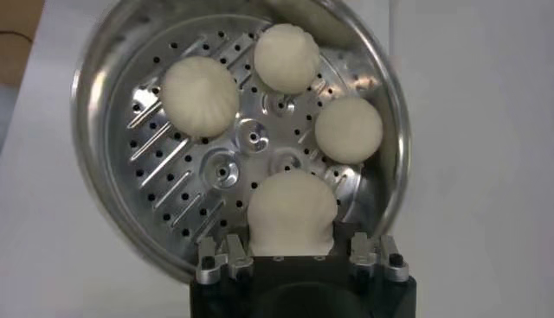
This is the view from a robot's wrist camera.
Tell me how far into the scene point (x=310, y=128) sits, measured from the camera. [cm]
Around 33.3 cm.
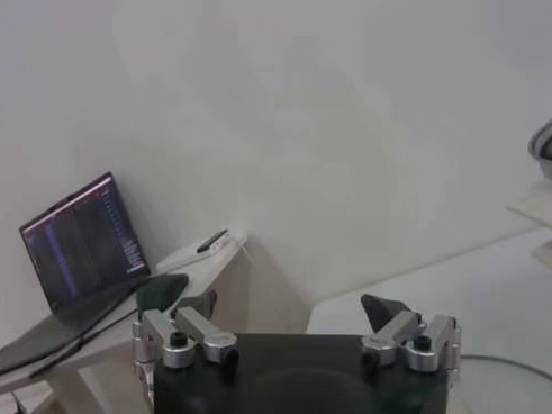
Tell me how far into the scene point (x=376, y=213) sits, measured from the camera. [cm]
Around 70.9 cm.
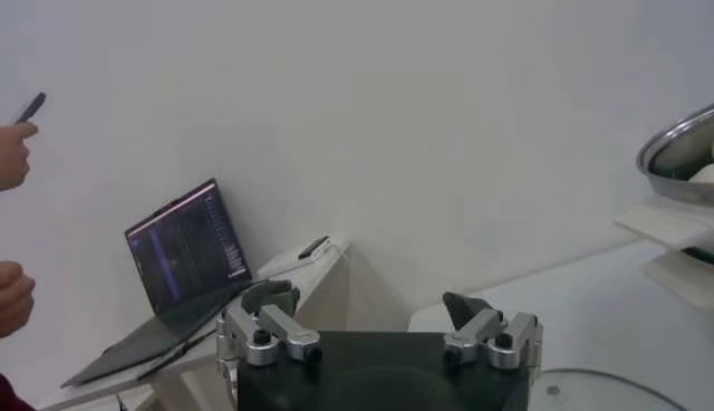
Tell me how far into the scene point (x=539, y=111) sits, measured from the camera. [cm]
Around 62.4 cm.
